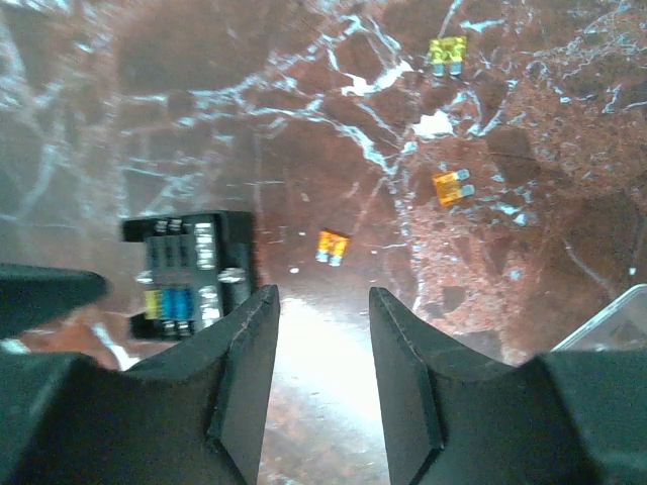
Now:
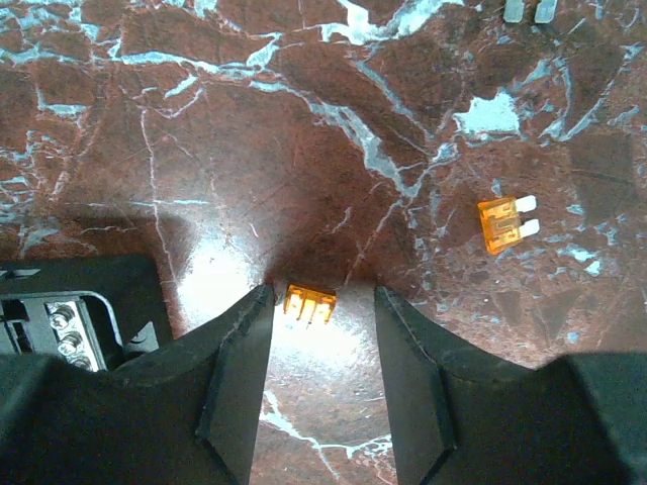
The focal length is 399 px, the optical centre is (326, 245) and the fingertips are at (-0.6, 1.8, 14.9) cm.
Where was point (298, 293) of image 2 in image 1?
[327, 237]
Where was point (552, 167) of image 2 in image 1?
[477, 152]
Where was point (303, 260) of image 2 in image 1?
[331, 215]
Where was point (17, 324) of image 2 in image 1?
[183, 237]
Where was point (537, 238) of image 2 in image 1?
[474, 198]
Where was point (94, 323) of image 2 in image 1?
[217, 233]
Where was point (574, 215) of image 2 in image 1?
[498, 182]
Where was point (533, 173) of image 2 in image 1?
[465, 156]
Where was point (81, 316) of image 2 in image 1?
[212, 232]
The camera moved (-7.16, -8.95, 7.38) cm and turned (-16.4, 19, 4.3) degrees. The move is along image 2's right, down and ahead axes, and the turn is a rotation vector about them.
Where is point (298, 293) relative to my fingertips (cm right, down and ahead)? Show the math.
Same point in image 1: (327, 237)
Lens distortion: small
With the camera's turn undone = (327, 237) rotated by (16.4, -19, -4.3) degrees = (180, 119)
Disparity in y = 119 - 293 = -174 px
Pixels from centre = 119 - 245 = -126 px
Depth = (focal length * move down - pixels from centre * move ahead) / disparity = (399 * (-8.95) - (-126) * 7.38) / (-174) = (-3571.05 - (-929.88)) / (-174) = -2641.17 / (-174) = 15.2 cm
Right of the camera = (x - centre x) * depth / focal length = (298 - 326) * 15.2 / 399 = -1.1 cm
Down from the camera = (y - centre y) * depth / focal length = (293 - 245) * 15.2 / 399 = 1.8 cm
From the fingertips = (right, down, depth) - fingertips = (-1.1, 1.8, 15.2) - (-0.6, 1.8, 14.9) = (-0.5, 0.0, 0.3) cm
If I closed now, would that point be between the fingertips? yes
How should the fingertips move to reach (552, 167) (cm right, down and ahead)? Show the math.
Same point in image 1: (477, 152)
Lens distortion: small
With the camera's turn undone = (477, 152) rotated by (16.4, -19, -4.3) degrees = (334, 23)
Disparity in x = 334 - 552 = -218 px
Pixels from centre = 334 - 326 = 8 px
Depth = (focal length * move right - pixels from centre * move ahead) / disparity = (399 * (-7.16) - 8 * 7.38) / (-218) = (-2856.84 - 59.04) / (-218) = -2915.88 / (-218) = 13.4 cm
Right of the camera = (x - centre x) * depth / focal length = (552 - 326) * 13.4 / 399 = 7.6 cm
Down from the camera = (y - centre y) * depth / focal length = (167 - 245) * 13.4 / 399 = -2.6 cm
From the fingertips = (right, down, depth) - fingertips = (7.6, -2.6, 13.4) - (-0.6, 1.8, 14.9) = (8.2, -4.4, -1.5) cm
If I closed now, would that point be between the fingertips? no
